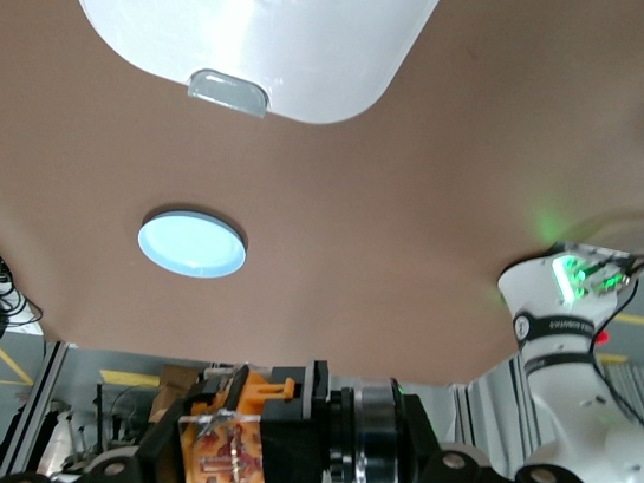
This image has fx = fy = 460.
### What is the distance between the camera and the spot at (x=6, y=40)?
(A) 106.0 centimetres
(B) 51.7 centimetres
B

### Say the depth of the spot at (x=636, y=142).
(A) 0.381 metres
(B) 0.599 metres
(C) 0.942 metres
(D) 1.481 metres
B

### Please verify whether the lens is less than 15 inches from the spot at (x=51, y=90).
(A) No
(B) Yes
A

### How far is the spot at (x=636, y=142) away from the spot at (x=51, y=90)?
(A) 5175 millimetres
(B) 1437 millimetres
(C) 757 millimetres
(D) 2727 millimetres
C

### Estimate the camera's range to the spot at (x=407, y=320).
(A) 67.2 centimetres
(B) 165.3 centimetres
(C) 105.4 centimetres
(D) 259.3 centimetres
C

